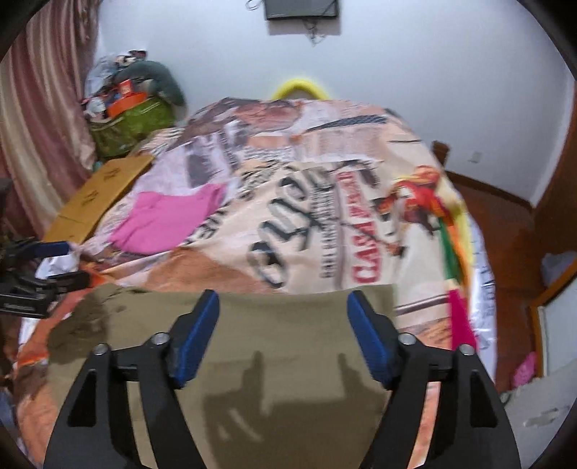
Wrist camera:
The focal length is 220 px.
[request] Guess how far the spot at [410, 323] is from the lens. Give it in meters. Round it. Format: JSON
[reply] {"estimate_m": 0.22}
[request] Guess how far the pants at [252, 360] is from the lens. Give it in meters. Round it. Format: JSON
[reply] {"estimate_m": 0.20}
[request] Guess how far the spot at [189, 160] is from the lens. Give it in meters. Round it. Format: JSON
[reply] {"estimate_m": 0.54}
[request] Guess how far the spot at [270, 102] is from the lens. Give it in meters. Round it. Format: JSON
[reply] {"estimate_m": 0.62}
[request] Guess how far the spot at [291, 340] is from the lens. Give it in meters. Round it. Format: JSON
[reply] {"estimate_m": 0.22}
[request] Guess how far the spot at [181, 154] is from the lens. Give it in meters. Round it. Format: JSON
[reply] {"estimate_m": 0.55}
